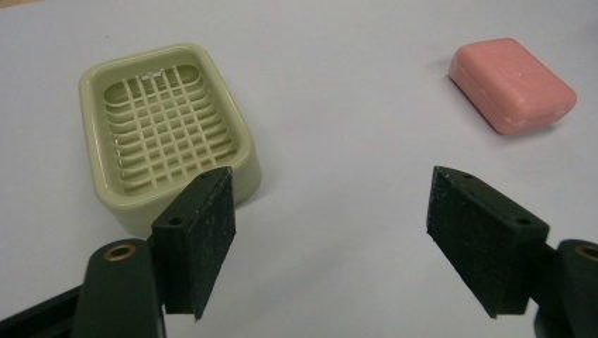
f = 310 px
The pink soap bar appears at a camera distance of 8.1 in.
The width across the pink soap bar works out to 3.1 in.
